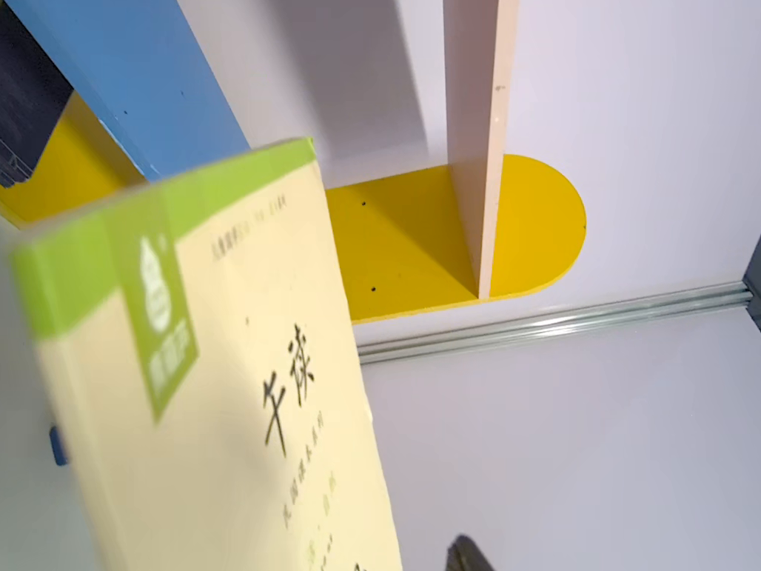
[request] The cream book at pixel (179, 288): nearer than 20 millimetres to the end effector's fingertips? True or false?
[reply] false
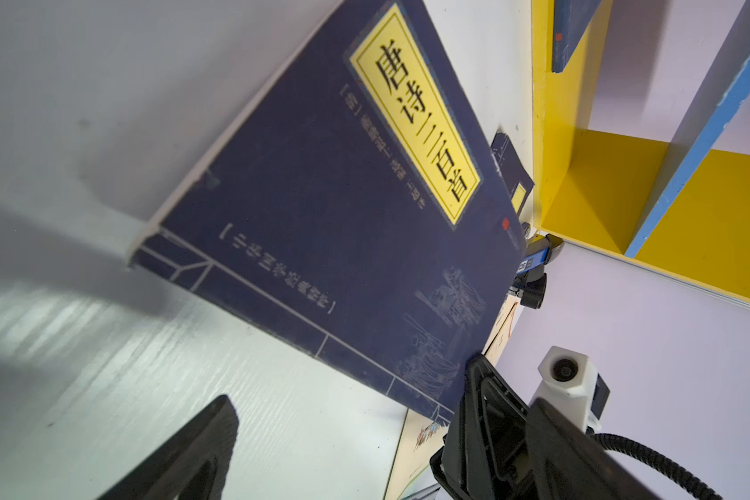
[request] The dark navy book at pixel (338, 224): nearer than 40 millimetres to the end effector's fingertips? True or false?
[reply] false
